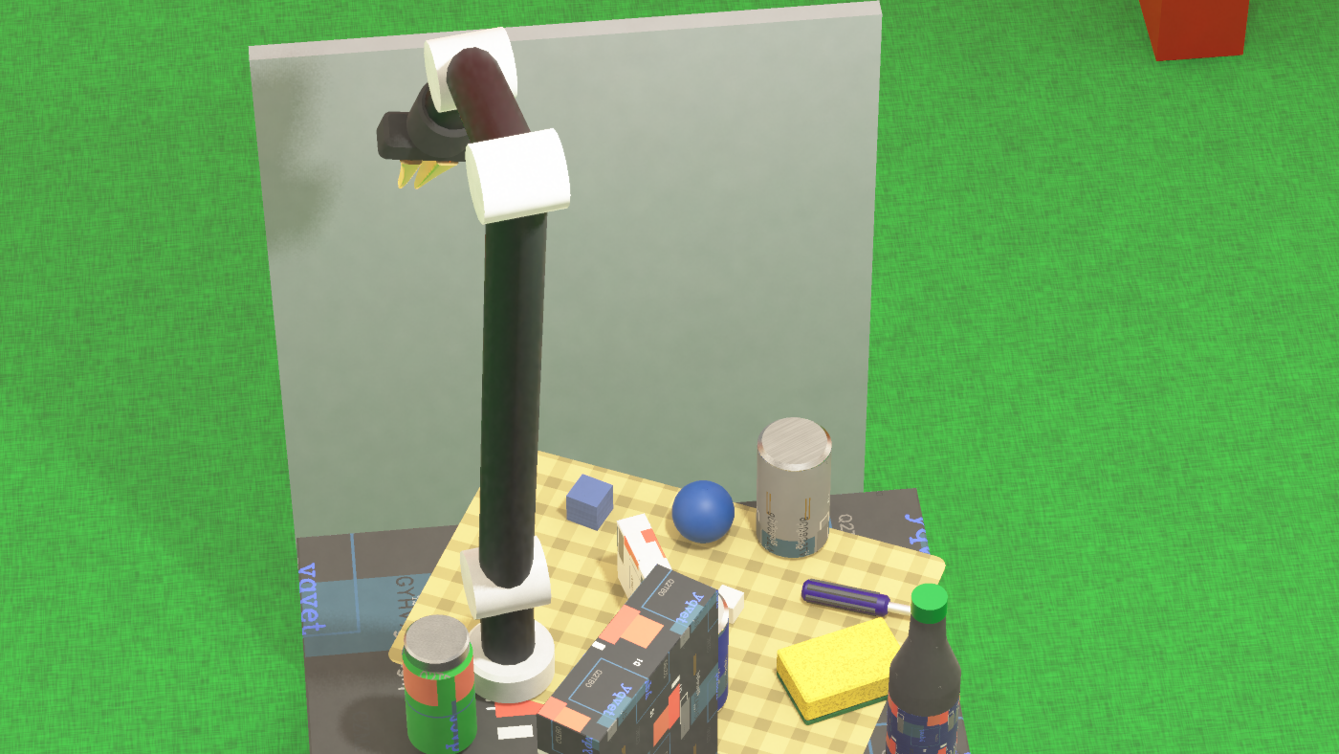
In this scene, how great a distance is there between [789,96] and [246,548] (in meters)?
0.98

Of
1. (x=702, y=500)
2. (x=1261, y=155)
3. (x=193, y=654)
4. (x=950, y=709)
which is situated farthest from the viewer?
(x=1261, y=155)

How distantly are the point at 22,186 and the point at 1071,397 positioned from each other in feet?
4.18

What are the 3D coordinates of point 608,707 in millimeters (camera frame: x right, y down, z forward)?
(-48, 260, 3408)

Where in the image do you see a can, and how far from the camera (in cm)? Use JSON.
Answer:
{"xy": [793, 487], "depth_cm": 382.6}

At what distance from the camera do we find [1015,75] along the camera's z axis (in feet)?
17.32

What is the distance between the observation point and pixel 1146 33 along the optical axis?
17.491 feet

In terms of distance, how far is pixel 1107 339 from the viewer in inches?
194.97

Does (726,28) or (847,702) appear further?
(726,28)

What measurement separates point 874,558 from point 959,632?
0.76 metres

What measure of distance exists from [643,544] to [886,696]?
25.1 centimetres

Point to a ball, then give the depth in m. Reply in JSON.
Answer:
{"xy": [703, 511], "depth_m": 3.871}

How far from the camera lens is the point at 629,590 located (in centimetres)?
384.8

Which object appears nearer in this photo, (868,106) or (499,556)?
(499,556)

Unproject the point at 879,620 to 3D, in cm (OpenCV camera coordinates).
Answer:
(18.4, 21.4, 380.0)

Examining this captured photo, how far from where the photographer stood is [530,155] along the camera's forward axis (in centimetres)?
321.9

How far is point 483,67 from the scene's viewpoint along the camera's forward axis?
11.537 feet

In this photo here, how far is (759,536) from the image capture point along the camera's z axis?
12.791 feet

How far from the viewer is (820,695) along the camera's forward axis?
147.22 inches
